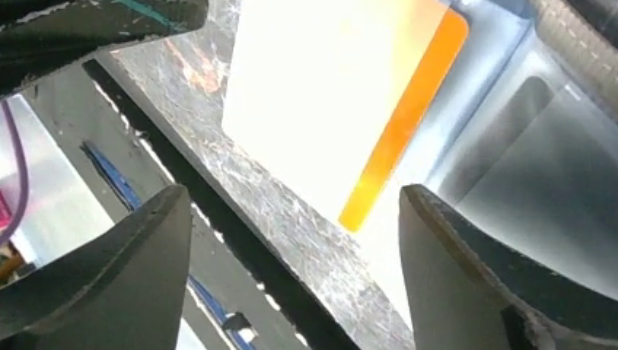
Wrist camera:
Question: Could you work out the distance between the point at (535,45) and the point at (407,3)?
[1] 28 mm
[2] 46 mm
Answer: 1

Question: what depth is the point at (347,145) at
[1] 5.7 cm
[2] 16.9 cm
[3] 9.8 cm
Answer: 2

